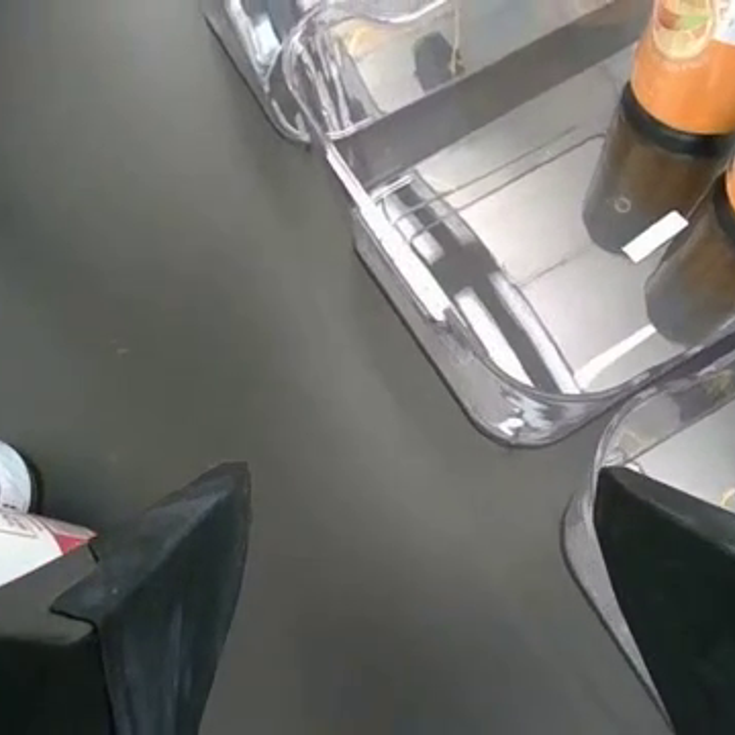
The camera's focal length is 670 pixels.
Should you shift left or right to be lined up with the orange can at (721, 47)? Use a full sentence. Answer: To bring the tool in line with the orange can at (721, 47), nudge it right.
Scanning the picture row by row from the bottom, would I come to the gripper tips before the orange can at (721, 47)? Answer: Yes.
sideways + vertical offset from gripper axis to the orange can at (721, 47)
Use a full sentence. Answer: To center the orange can at (721, 47) on the tool axis, the gripper moves 13.3 cm right and 8.4 cm up.
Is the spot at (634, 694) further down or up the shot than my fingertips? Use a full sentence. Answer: In the shot, the spot at (634, 694) appears further down.
